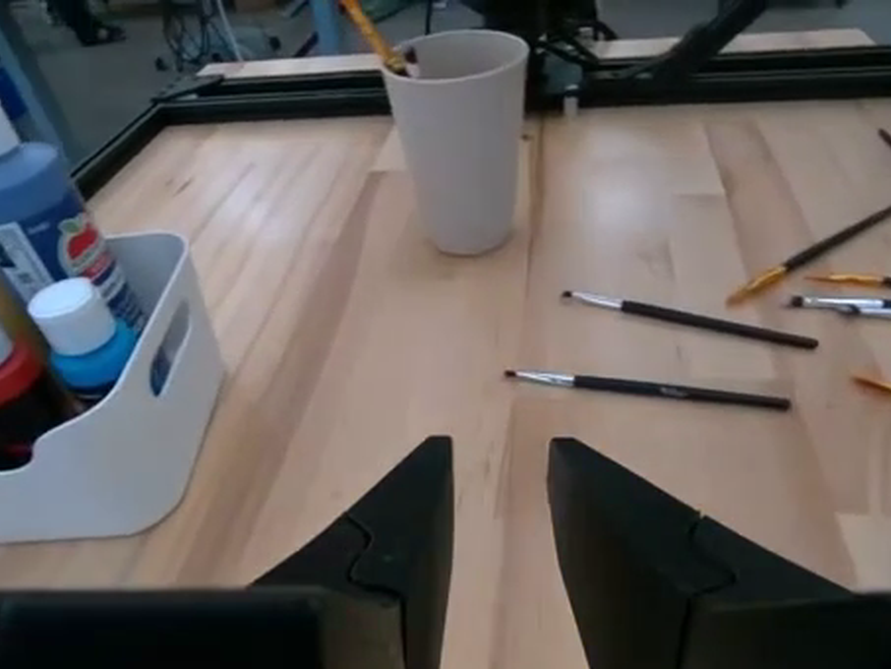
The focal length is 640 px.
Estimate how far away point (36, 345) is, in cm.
30.3
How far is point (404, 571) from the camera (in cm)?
6.3
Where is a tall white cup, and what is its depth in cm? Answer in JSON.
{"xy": [461, 101], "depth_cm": 33.6}
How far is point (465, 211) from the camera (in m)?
0.39
